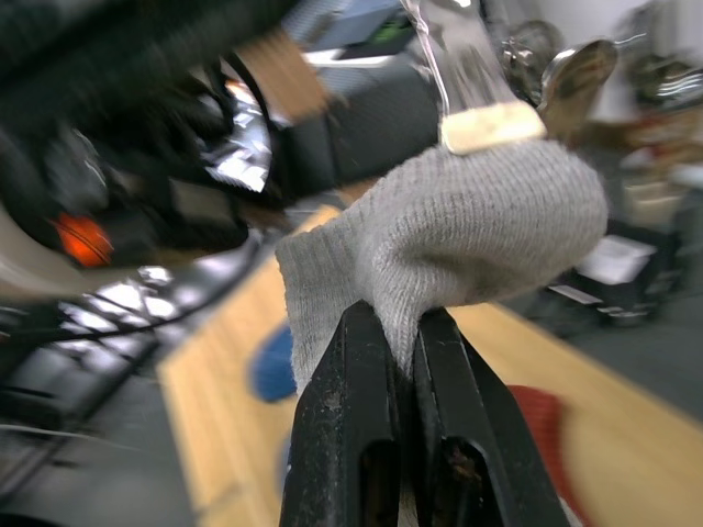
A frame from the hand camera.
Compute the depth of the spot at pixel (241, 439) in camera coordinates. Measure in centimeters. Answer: Depth: 41.3 cm.
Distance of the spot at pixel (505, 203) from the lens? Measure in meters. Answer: Estimated at 0.077 m.
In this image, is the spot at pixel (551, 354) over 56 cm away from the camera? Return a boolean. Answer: False
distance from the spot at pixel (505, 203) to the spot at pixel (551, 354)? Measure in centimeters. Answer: That's roughly 26.6 cm.
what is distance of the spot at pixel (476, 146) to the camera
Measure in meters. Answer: Its depth is about 0.080 m.
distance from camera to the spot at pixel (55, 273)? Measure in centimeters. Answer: The camera is 12.0 cm from the spot at pixel (55, 273).
